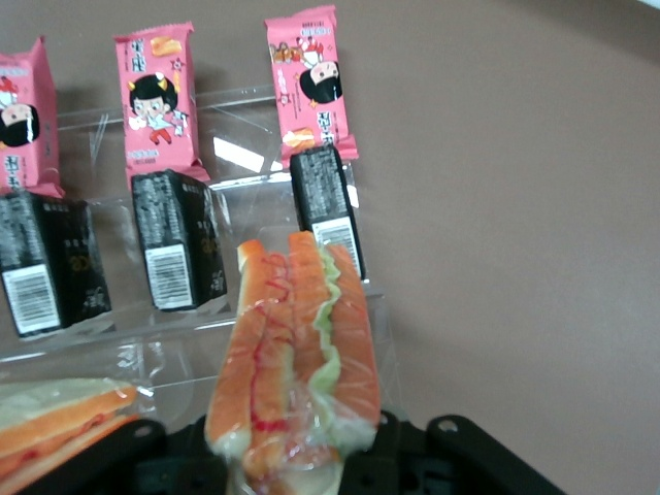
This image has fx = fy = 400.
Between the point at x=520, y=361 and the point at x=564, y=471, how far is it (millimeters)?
111 mm

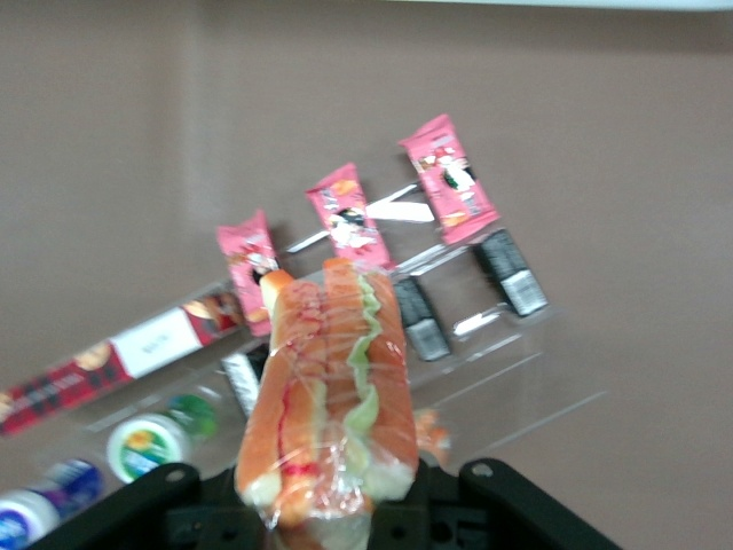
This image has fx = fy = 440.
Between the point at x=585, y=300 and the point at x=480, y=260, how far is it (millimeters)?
198 mm

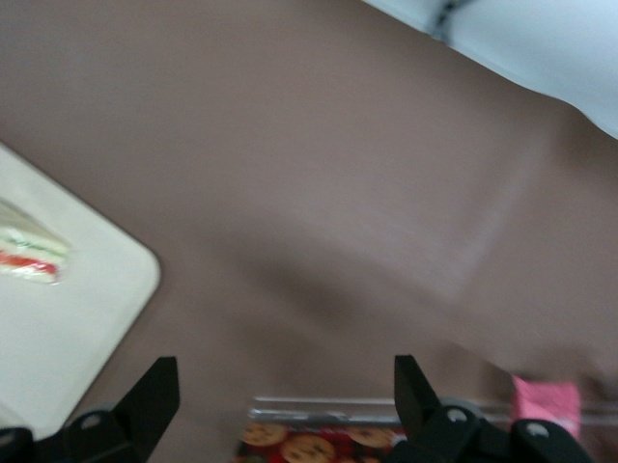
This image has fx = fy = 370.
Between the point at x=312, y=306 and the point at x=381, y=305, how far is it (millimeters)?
77 mm

